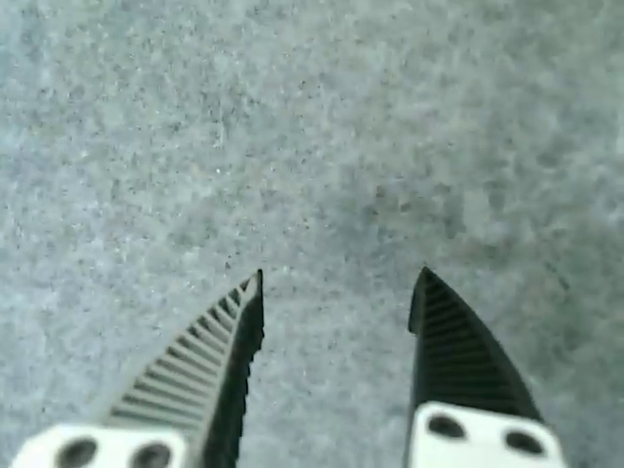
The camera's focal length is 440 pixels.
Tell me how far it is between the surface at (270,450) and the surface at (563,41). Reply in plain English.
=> About 0.185 m apart.
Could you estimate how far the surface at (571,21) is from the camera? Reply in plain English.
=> 0.152 m from the camera.
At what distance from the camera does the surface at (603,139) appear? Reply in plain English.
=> The depth is 0.154 m.
